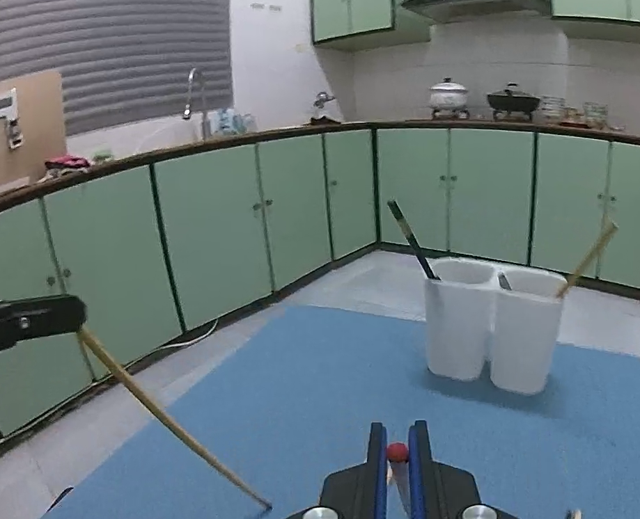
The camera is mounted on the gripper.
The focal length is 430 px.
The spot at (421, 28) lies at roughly 244cm from the camera.
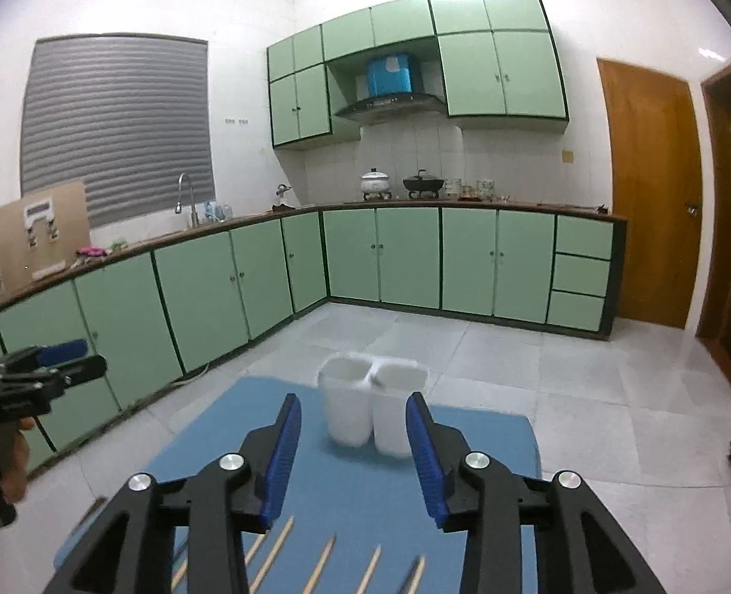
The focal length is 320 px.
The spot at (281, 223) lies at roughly 206cm from the camera.
